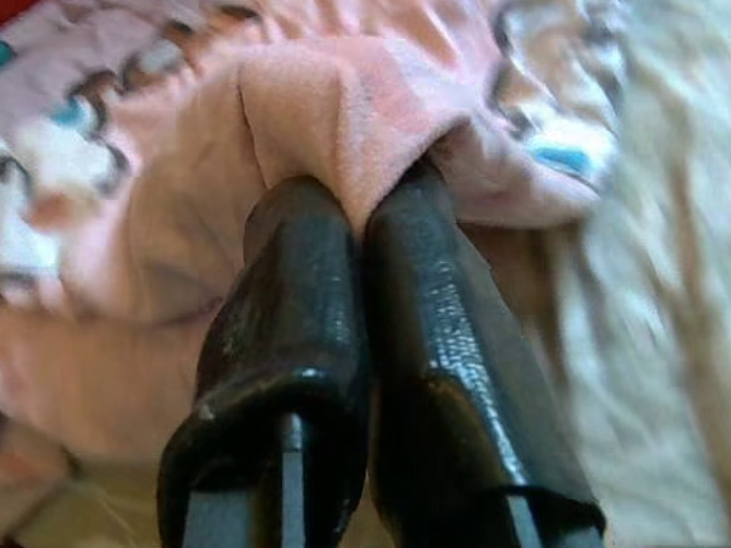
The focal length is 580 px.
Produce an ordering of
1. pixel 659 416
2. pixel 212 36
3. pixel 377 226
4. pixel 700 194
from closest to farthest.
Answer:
pixel 377 226 → pixel 659 416 → pixel 700 194 → pixel 212 36

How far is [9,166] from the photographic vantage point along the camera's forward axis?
12.43 inches

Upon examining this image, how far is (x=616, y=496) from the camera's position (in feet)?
0.71

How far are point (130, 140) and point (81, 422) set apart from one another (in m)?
0.18

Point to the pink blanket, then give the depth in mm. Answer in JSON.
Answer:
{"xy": [351, 102], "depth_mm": 77}

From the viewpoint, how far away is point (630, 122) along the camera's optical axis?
1.011 feet

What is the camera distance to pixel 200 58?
1.332ft

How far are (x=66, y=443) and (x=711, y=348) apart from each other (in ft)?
0.95

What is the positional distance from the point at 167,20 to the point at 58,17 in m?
0.11

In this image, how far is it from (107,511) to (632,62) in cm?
38.6

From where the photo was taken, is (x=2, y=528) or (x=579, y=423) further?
(x=2, y=528)

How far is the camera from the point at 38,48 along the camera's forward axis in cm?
48.3

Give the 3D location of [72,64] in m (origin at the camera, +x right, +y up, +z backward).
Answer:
(-0.247, 0.177, -0.458)

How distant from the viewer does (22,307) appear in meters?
0.28

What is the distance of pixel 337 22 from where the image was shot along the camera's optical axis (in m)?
0.38

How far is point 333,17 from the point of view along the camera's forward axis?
380 mm

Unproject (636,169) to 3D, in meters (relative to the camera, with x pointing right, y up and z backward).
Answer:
(0.135, 0.053, -0.291)

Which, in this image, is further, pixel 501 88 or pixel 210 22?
pixel 210 22
